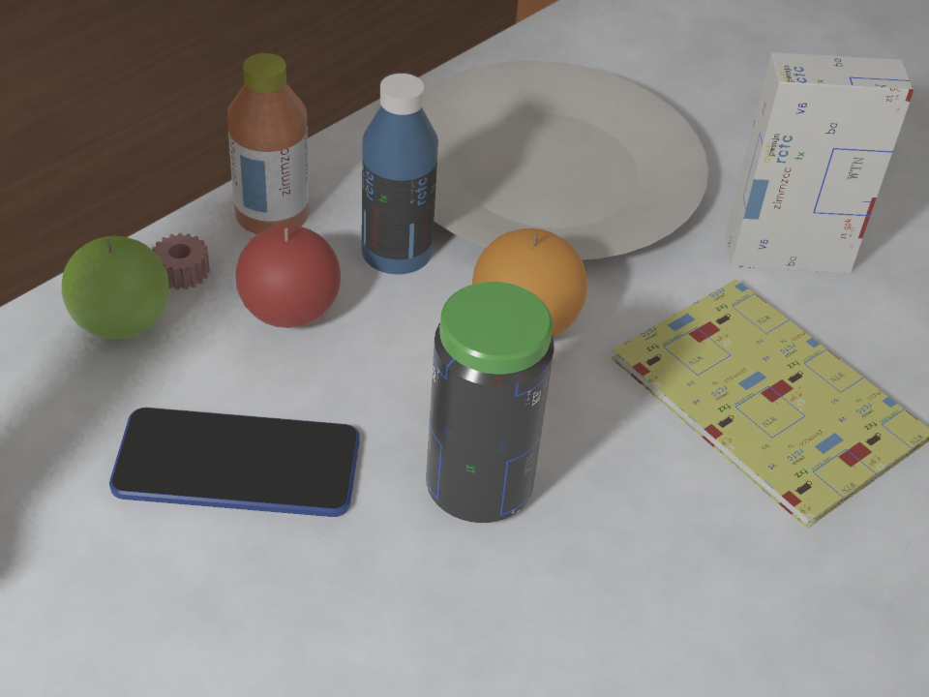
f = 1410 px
**Question:** how far between the plate located at column 561, row 157 and the surface at column 153, row 473
I need it in millimetres.
**Answer:** 449

**Question:** The bottle located at column 268, row 148 — depth? I need it in millimetres.
**Answer:** 1022

**Question:** Give me the depth of the plate located at column 561, row 157. I need it in millimetres.
**Answer:** 1164

**Question:** Range to the box located at column 816, row 161? I need it in millimetres.
**Answer:** 1013

**Question:** Let me check the distance from the box located at column 816, row 161 to the bottle located at column 268, row 148. I need it in millimetres.
**Answer:** 394

**Question:** What's the range from the camera to the book located at column 772, row 401? I need it in millimetres.
**Answer:** 979

**Question:** Say the depth of the surface at column 67, row 299. I need it in millimetres.
**Answer:** 963

